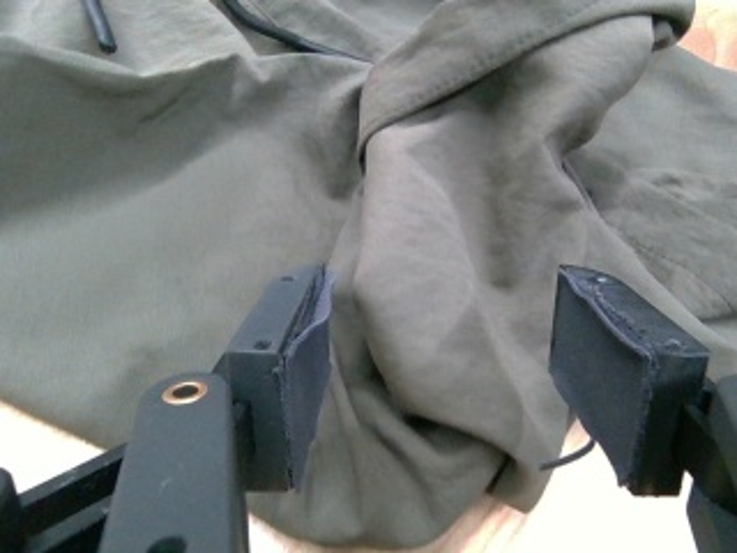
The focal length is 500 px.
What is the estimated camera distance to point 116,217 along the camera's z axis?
16.5 cm

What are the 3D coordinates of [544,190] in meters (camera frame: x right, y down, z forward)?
(0.044, -0.021, 0.121)

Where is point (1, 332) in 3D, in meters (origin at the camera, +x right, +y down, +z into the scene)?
(-0.099, 0.015, 0.139)

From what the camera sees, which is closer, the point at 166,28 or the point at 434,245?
the point at 434,245

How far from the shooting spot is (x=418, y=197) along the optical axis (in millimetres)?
117

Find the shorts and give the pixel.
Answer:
(464,231)

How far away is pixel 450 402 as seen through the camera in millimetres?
96

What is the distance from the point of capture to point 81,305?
0.479 feet

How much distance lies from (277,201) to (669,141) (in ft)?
0.512

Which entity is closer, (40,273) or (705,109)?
(40,273)

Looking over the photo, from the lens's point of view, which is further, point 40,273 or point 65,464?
point 40,273

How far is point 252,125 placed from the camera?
7.61 inches

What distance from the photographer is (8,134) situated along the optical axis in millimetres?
156

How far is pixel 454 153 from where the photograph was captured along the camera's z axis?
0.130 metres

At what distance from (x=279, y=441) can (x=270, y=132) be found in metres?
0.148

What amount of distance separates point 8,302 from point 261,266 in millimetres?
70

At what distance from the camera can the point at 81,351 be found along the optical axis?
0.450 ft

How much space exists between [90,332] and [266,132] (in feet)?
0.315
